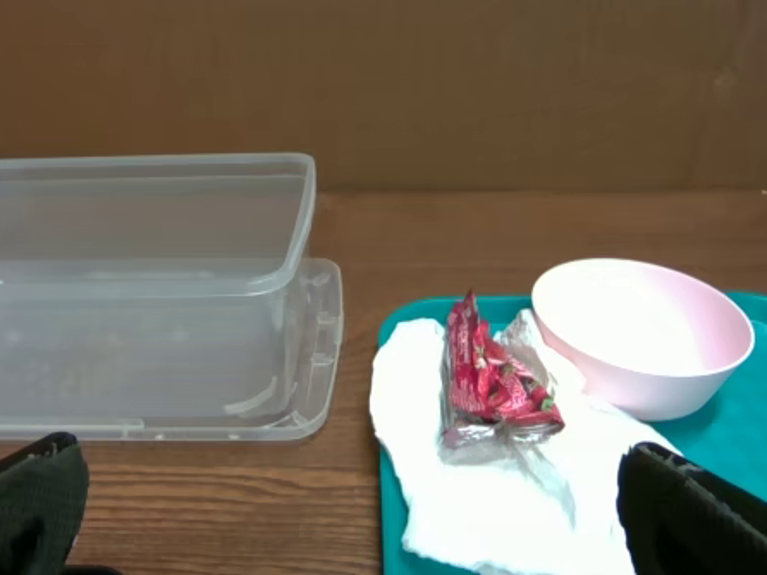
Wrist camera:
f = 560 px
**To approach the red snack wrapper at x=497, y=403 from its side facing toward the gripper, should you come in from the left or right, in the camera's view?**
Left.

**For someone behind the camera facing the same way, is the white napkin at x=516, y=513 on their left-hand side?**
No.

